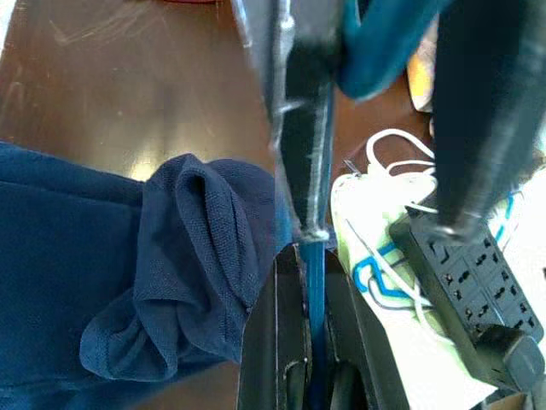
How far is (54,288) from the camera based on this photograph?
7.06 inches

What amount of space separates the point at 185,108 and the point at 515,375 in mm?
333

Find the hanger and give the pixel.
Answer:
[312,283]

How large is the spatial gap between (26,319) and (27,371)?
0.024m

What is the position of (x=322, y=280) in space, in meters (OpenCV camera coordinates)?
(0.010, 0.017, 0.073)

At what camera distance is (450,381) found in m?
0.297

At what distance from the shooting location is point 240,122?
0.986 ft

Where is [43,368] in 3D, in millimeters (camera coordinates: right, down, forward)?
(-115, 84, 172)

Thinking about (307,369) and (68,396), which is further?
(68,396)

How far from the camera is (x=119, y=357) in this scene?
0.169m

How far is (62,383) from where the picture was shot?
17.6cm

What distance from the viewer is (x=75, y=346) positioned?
177 millimetres

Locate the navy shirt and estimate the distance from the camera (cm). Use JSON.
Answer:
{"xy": [146, 283], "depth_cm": 16.6}

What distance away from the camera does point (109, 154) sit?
0.248 meters

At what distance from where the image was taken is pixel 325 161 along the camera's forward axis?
6.4 centimetres

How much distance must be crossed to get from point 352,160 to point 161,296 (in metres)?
0.246

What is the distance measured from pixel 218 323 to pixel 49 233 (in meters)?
0.106

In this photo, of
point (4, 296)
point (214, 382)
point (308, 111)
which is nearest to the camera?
point (308, 111)

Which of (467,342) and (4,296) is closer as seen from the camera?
(4,296)
